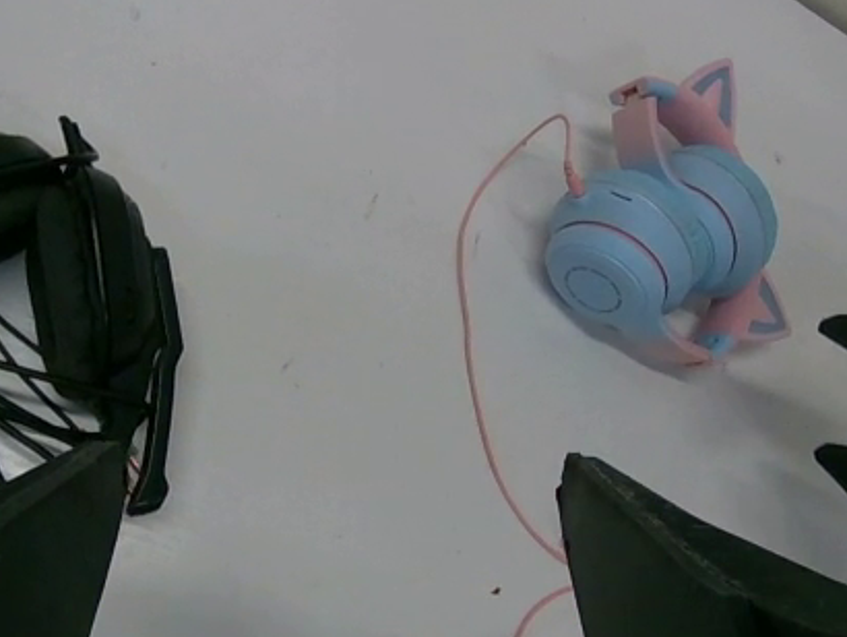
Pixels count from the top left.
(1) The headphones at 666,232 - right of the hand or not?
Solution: Yes.
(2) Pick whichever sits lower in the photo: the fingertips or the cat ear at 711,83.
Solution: The fingertips.
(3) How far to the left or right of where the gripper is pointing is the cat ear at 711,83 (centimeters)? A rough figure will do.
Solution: Right: 20 centimeters.
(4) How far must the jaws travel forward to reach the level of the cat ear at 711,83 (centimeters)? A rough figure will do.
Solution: About 35 centimeters.
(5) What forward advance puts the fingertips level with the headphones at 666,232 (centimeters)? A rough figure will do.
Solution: About 24 centimeters.
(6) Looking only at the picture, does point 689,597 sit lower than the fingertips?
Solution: Yes.
